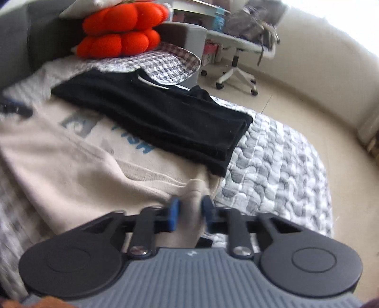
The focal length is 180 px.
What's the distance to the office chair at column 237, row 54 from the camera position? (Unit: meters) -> 1.411 m
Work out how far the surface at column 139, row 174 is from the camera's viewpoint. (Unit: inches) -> 7.4 in
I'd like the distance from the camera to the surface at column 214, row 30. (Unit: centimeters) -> 148.2 cm
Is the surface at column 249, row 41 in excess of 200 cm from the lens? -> No
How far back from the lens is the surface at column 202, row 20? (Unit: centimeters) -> 159.7 cm
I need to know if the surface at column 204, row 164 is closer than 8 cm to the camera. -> No
